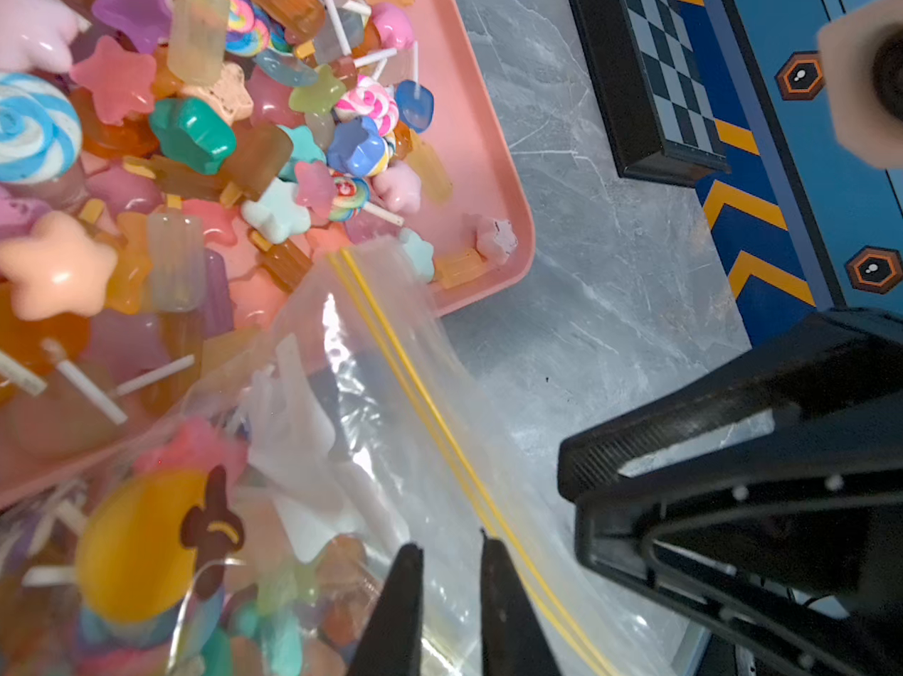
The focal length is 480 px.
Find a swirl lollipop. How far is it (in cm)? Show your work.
Position in the image: (12, 127)
Opposite edges: (8, 183), (14, 73)
Apparent span = sqrt((14 - 8)^2 + (183 - 73)^2) = 110 px
Physical span ≈ 2.7 cm
Distance from the camera = focal length * physical span / apparent span = 480 * 2.7 / 110 = 11.8 cm
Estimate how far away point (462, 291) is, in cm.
22.2
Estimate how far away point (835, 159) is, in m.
0.476
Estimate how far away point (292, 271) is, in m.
0.172
